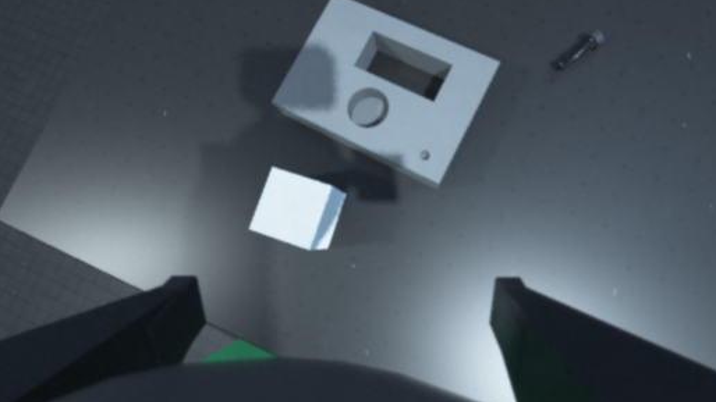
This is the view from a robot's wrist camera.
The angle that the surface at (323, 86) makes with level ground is 0 deg.
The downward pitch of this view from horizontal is 78 deg.
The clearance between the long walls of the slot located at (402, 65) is 3 centimetres.
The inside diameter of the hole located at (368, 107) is 3 centimetres.
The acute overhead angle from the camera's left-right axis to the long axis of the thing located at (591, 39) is 37 deg.
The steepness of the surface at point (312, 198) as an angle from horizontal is 0 deg.
